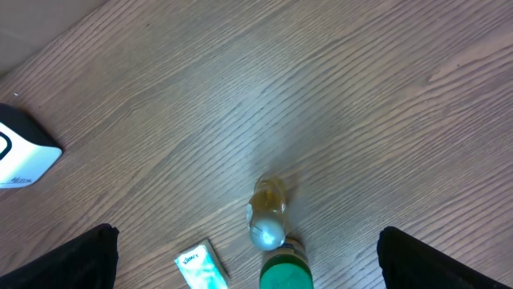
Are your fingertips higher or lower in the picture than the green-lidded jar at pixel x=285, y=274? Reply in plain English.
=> The fingertips are higher in the picture.
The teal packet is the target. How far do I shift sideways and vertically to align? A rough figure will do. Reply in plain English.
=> I'd say 8 centimetres left and 24 centimetres down.
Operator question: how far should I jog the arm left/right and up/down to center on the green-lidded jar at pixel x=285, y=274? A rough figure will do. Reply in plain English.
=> 4 centimetres right and 20 centimetres down should do it.
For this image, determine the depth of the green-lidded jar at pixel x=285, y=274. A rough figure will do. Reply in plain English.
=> About 31 centimetres.
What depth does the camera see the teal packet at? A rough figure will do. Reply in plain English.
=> The teal packet sits about 38 centimetres away.
